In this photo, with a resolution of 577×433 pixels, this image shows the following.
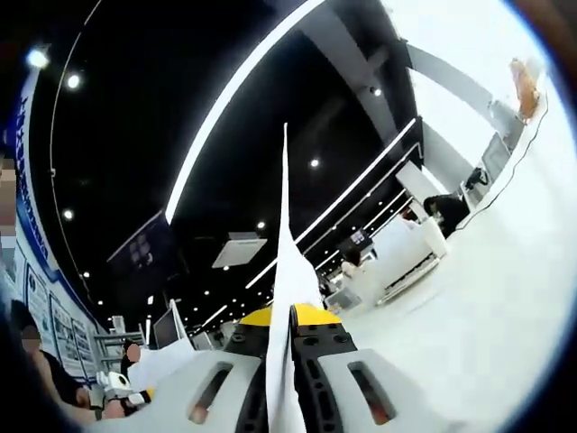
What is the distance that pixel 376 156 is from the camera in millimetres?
3831

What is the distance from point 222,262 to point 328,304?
7.216ft

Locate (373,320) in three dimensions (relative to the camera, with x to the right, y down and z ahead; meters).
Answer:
(0.256, 0.306, 0.475)

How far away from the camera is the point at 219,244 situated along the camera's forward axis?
3378 millimetres

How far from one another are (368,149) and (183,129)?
3.359 m

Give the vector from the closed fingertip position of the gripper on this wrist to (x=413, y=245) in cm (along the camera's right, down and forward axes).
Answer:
(43.3, 3.9, 44.4)

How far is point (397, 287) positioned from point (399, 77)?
137.71 inches

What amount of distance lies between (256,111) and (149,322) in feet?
20.321

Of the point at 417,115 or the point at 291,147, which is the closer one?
the point at 291,147

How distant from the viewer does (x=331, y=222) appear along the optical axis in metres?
5.320

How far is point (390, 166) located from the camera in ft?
15.028

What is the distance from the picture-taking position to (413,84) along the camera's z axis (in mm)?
2296

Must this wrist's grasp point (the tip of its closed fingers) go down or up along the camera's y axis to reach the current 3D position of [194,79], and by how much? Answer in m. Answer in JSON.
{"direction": "up", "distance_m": 1.504}

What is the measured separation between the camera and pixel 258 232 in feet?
12.661

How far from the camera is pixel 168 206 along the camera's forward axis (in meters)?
1.880

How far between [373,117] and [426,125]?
1.775 meters

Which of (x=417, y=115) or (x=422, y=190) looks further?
(x=422, y=190)

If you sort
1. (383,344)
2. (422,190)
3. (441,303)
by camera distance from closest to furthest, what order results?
(441,303), (383,344), (422,190)

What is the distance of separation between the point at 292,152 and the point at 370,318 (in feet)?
8.679

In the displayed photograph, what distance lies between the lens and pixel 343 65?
1.818m

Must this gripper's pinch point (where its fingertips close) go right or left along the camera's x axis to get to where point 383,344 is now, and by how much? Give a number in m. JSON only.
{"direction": "right", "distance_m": 0.165}

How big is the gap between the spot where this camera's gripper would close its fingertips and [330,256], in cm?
645.0

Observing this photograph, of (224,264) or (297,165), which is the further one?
(224,264)

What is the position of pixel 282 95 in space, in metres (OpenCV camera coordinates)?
(-0.077, -1.504, 1.948)

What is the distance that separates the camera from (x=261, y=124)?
2170mm

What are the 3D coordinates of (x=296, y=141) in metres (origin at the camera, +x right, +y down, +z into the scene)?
(0.106, -1.155, 2.640)

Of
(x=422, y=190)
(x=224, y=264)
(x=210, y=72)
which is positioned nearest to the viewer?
(x=210, y=72)
